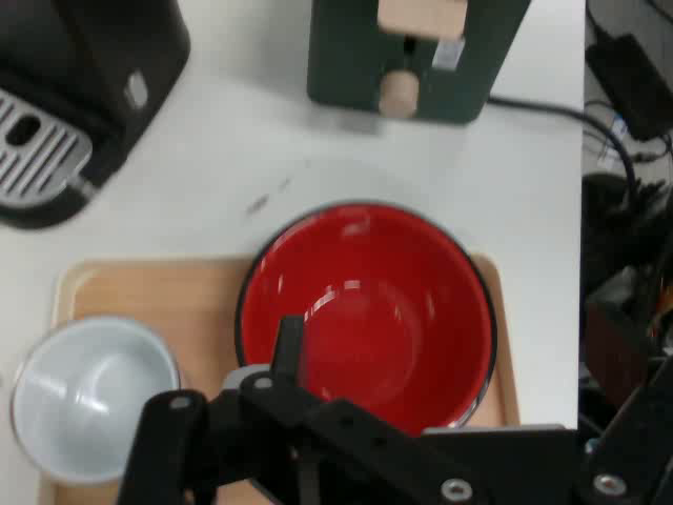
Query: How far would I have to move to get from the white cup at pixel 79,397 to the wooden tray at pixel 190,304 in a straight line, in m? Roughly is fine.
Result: 0.09 m
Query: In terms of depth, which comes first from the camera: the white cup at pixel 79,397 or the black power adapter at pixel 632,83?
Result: The white cup
